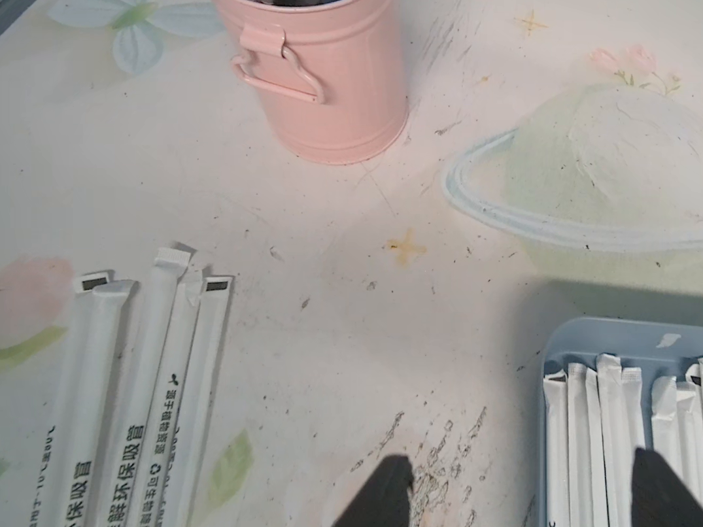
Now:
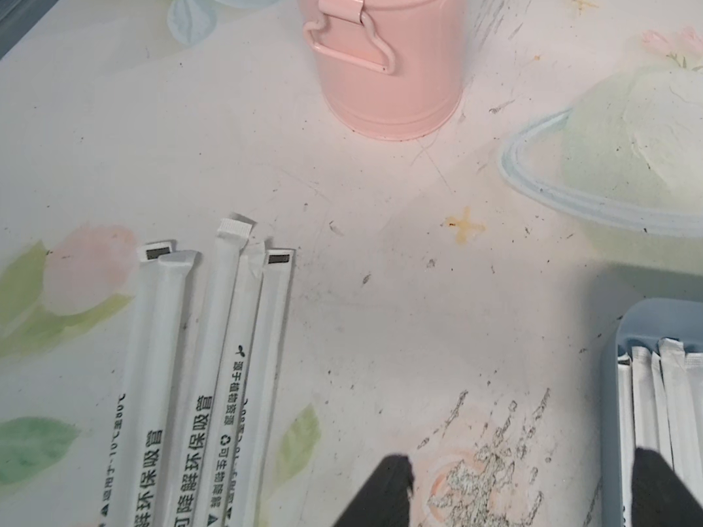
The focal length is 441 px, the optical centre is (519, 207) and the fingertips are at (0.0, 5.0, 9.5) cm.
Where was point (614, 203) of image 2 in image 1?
[557, 220]
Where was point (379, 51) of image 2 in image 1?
[307, 82]
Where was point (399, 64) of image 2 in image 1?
[329, 94]
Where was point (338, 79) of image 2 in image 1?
[276, 107]
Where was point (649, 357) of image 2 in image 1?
[584, 374]
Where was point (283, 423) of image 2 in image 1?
[216, 450]
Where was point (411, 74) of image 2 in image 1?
[344, 102]
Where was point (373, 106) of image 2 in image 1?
[312, 133]
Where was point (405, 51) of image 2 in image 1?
[334, 82]
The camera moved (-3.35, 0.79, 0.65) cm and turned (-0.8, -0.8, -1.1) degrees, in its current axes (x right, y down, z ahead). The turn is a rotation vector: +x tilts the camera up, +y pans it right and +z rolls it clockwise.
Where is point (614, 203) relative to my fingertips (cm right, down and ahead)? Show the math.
In image 1: (557, 220)
Lens distortion: small
Corrected for the turn = (557, 220) rotated by (0.8, 0.8, 1.1) degrees = (563, 215)
Disparity in x = 563 − 614 = -51 px
Pixels from centre = 563 − 519 = 44 px
Depth = (focal length × move right − pixels from centre × move ahead) ÷ disparity = (441 × (-3.35) − 44 × 0.65) ÷ (-51) = (-1477.35 − 28.6) ÷ (-51) = -1505.95 ÷ (-51) = 29.5 cm
Right of the camera = (x − centre x) × depth ÷ focal length = (614 − 519) × 29.5 ÷ 441 = 6.4 cm
Down from the camera = (y − centre y) × depth ÷ focal length = (203 − 207) × 29.5 ÷ 441 = -0.3 cm
From the fingertips = (right, down, depth) − fingertips = (6.4, -0.3, 29.5) − (0.0, 5.0, 9.5) = (6.4, -5.3, 20.0) cm
Would closing now pinch that exact spot? no
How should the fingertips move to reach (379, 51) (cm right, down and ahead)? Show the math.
In image 1: (307, 82)
Lens distortion: small
Corrected for the turn = (307, 82) rotated by (0.8, 0.8, 1.1) degrees = (316, 72)
Disparity in x = 316 − 379 = -63 px
Pixels from centre = 316 − 519 = -203 px
Depth = (focal length × move right − pixels from centre × move ahead) ÷ disparity = (441 × (-3.35) − (-203) × 0.65) ÷ (-63) = (-1477.35 − (-131.95)) ÷ (-63) = -1345.4 ÷ (-63) = 21.4 cm
Right of the camera ≈ -6.8 cm
Down from the camera ≈ -7.1 cm
From the fingertips = (right, down, depth) − fingertips = (-6.8, -7.1, 21.4) − (0.0, 5.0, 9.5) = (-6.8, -12.1, 11.9) cm
Would closing now pinch that exact spot? no
